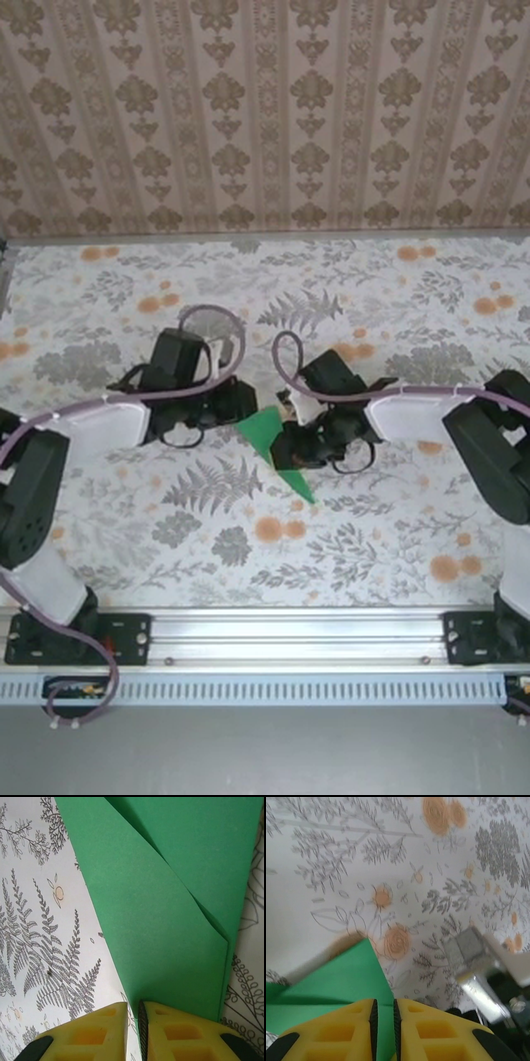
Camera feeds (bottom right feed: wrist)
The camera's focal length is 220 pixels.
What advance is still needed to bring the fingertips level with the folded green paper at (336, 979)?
3.8cm along the approach axis.
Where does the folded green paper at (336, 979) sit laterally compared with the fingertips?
Estimate: 3.0cm left.
